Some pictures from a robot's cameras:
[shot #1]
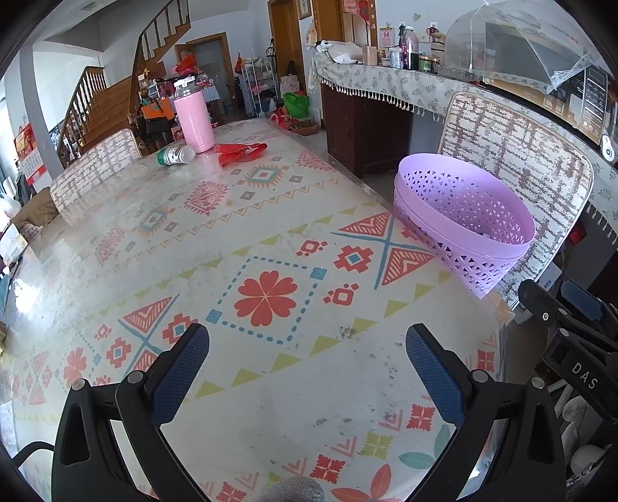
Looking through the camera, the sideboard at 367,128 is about 135.5 centimeters away.
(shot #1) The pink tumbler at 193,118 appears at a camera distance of 40.5 centimeters.
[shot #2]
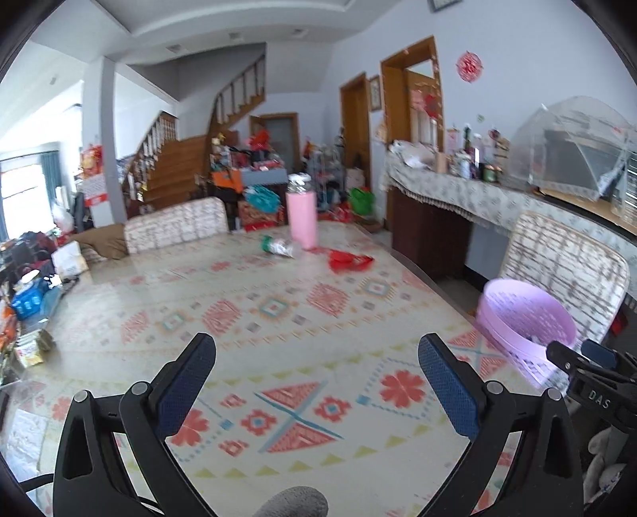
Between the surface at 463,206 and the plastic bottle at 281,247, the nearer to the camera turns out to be the plastic bottle at 281,247.
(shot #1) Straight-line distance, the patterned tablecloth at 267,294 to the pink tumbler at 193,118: 44.5 centimeters.
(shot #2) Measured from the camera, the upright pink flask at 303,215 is 58.0 centimeters away.
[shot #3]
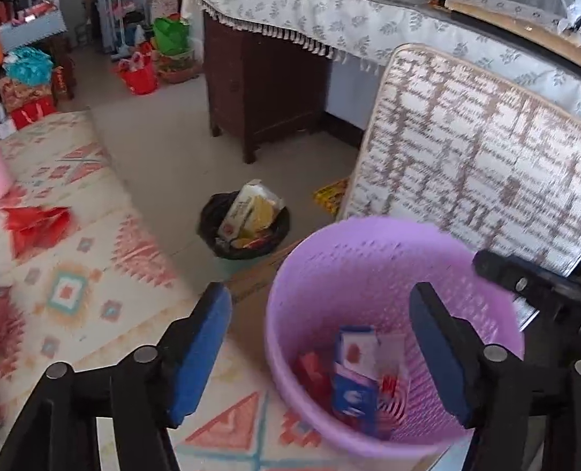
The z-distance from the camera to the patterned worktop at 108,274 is 27.1 centimeters.
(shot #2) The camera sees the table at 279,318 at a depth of 37.6 centimeters.
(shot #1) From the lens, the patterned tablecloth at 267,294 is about 19.7 centimeters away.
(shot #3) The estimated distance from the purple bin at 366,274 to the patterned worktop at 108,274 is 26.2 centimeters.
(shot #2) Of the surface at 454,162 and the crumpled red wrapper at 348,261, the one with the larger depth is the surface at 454,162.
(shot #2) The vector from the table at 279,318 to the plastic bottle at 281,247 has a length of 23.5 centimeters.
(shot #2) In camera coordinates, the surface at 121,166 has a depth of 377.5 centimeters.
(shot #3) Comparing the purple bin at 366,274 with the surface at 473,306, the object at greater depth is the purple bin at 366,274.
